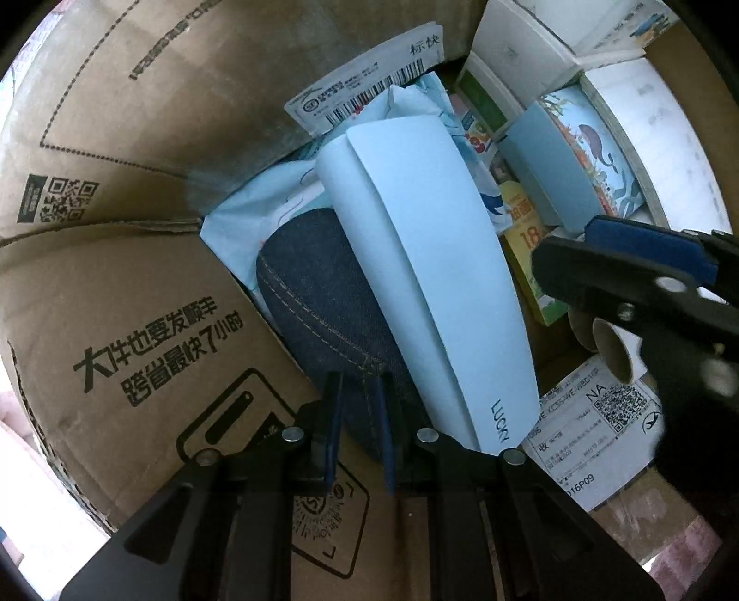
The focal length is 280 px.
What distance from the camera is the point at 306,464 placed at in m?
0.072

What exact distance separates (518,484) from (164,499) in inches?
3.73

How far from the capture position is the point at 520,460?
65 mm

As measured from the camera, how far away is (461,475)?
6.2 cm

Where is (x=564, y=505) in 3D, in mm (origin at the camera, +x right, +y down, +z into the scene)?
(50, 50, 46)

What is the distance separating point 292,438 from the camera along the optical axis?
0.254 feet

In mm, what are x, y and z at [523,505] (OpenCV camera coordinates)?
(39, 49, 50)

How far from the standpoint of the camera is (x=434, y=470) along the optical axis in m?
0.067

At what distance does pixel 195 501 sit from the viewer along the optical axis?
0.050 meters

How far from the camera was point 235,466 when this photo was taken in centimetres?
6.8

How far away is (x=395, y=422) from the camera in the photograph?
8.5cm

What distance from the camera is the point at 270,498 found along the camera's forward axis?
5.5 cm

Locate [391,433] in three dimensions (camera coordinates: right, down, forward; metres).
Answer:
(0.008, 0.037, 0.081)

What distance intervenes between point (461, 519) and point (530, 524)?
18 mm
